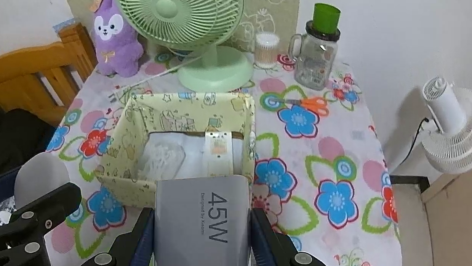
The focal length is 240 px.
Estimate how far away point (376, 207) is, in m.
0.302
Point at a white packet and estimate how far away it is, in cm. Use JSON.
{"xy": [163, 157], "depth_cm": 39.2}
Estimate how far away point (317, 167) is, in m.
0.357
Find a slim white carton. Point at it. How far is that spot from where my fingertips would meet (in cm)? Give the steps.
Where the fingertips would meet: pixel (204, 219), depth ≈ 12.9 cm
Slim white carton: pixel (218, 153), depth ≈ 35.9 cm
Forward = object depth − fingertip depth = 35.9 − 12.9 = 23.0 cm
Right of the fingertips ≈ 2.3 cm
Down from the fingertips ≈ -3.8 cm
Total distance = √(forward² + right² + down²) = √(23.0² + 2.3² + (-3.8)²) = 23.4 cm
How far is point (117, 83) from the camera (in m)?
0.539
